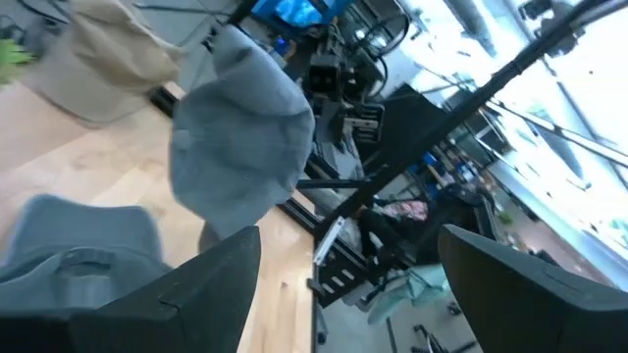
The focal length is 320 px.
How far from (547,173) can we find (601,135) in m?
0.988

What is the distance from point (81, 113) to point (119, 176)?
0.133m

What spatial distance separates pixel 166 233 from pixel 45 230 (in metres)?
0.183

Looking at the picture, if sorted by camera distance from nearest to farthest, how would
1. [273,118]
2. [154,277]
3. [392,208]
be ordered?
[273,118]
[154,277]
[392,208]

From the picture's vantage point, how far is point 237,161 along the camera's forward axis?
26.5 centimetres

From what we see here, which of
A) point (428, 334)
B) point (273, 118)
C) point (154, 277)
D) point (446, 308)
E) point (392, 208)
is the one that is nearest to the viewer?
point (273, 118)

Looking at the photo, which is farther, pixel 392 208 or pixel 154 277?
pixel 392 208

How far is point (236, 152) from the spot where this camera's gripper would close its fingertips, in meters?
0.176

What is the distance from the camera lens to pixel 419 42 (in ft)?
16.435

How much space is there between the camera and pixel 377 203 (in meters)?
1.893

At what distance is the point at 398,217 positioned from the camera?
1740mm

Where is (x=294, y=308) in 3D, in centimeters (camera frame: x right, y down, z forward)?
(-4.6, 27.1, 66.7)

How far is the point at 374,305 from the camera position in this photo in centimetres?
184.4

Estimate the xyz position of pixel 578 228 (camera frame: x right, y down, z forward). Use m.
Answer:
(3.783, 0.711, 4.536)

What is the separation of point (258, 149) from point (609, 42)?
4219mm

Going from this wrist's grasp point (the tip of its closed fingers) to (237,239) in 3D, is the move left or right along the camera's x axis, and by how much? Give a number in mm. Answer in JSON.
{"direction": "left", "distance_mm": 33}

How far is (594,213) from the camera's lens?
4.406 metres

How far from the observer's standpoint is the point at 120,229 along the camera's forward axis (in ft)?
1.503

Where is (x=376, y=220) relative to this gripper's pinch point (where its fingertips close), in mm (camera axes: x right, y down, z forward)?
(311, 198, 1599)

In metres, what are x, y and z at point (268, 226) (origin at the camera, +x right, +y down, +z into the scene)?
(-0.121, 0.119, 0.800)

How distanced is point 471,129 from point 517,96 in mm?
816

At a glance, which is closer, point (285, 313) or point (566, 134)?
point (285, 313)

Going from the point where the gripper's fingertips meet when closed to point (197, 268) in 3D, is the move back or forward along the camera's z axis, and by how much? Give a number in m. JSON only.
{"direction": "back", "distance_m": 0.035}

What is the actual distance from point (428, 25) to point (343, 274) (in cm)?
499.4

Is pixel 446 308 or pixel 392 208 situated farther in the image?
pixel 446 308

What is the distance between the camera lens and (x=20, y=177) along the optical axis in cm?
42.1

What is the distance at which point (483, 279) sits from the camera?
0.081 metres
